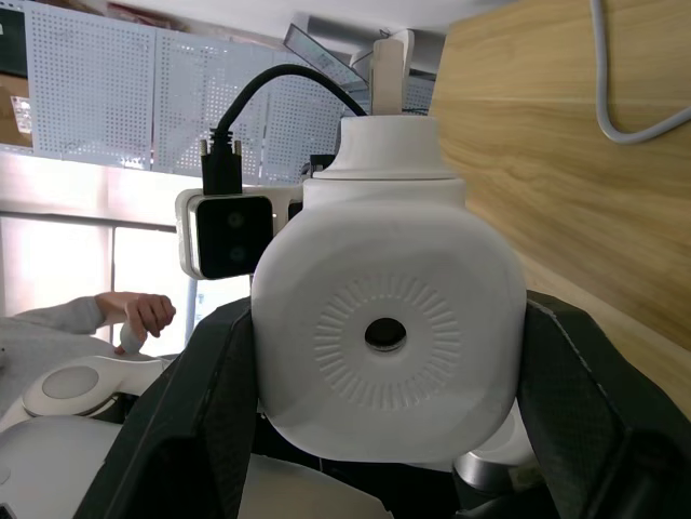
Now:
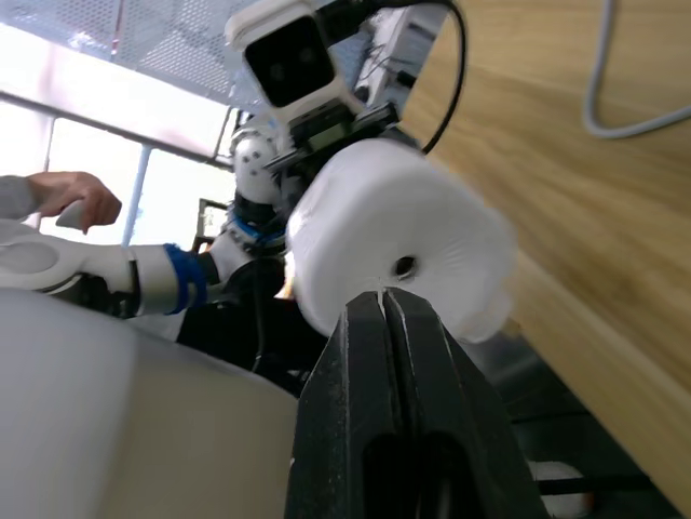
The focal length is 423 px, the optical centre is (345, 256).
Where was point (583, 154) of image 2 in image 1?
[611, 164]
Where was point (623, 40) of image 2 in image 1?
[624, 39]
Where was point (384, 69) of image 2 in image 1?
hidden
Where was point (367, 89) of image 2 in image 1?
hidden
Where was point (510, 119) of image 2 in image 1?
[525, 144]
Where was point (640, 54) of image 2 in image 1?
[647, 48]
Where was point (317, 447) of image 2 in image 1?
on the gripper
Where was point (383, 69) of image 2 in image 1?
hidden
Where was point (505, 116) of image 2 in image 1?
[520, 141]
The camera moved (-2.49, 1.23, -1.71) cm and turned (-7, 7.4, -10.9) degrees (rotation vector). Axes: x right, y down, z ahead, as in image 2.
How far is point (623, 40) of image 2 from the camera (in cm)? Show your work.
Match in image 1: (624, 39)
Lens distortion: small
With the camera's turn undone = (624, 39) rotated by (7, -7.4, 10.9) degrees = (605, 43)
Parallax in x = 605 - 623 = -18 px
Pixels from centre = 605 - 345 = 260 px
Depth = (focal length · move right - pixels from centre · move ahead) / parallax = (423 · (-2.49) - 260 · (-1.71)) / (-18) = (-1053.27 - (-444.6)) / (-18) = -608.67 / (-18) = 33.8 cm
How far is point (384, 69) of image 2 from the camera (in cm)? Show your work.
Match in image 1: hidden, so can't triangulate
Depth by eye ≈ 85.0 cm
